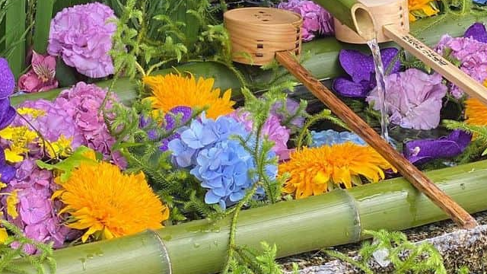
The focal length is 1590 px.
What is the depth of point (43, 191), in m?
1.65
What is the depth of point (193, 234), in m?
1.59
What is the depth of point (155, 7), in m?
1.94
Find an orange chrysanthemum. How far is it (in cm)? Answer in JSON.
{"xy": [109, 202], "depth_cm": 161.3}
